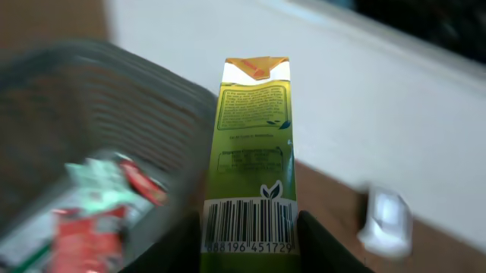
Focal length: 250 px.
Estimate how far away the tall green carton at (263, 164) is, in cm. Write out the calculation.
Actual span ≈ 3.0 cm
Edge pixels: (209, 164), (293, 164)
Apparent span = 293 - 209 = 84 px
Depth = focal length · actual span / apparent span = 250 · 3.0 / 84 = 8.9 cm
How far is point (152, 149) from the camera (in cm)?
49.4
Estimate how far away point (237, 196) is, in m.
0.08
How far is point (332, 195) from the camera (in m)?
0.65
